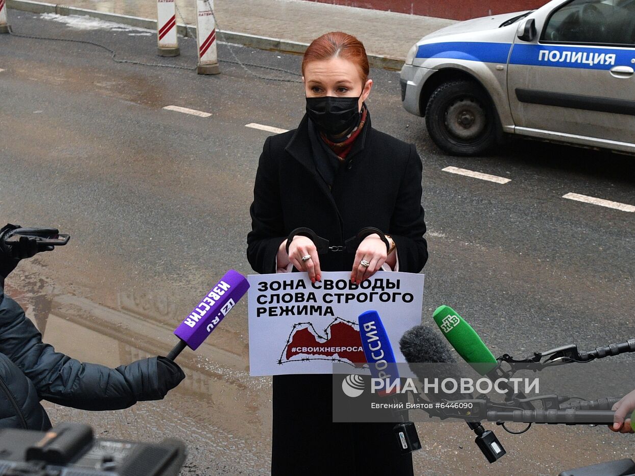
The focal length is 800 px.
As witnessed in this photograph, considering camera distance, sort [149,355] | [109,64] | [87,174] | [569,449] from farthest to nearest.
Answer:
[109,64], [87,174], [149,355], [569,449]

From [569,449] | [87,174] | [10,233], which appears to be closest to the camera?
[10,233]

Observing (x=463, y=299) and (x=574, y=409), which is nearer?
(x=574, y=409)

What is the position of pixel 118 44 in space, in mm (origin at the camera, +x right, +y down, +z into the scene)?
(-3345, -3257, 13472)

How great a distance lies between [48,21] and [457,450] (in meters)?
13.8

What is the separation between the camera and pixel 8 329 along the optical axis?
2395 millimetres

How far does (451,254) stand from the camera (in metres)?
5.94

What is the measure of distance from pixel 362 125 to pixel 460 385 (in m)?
0.95

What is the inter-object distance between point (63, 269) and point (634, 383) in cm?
392

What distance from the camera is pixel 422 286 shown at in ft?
7.99

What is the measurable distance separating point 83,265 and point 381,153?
3.86 m

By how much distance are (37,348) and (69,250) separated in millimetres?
3858

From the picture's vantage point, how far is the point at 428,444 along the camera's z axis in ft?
12.9

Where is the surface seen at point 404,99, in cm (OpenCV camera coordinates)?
(91, -146, 837)

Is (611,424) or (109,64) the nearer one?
(611,424)

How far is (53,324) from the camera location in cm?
511

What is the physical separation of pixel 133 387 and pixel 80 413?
2076 mm

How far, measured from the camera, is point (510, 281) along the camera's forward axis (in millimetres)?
5503

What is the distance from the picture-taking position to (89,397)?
7.98 ft

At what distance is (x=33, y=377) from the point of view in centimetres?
240

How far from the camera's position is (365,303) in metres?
2.48

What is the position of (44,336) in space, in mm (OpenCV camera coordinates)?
(-1680, 608, 4939)

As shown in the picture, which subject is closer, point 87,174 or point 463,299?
point 463,299
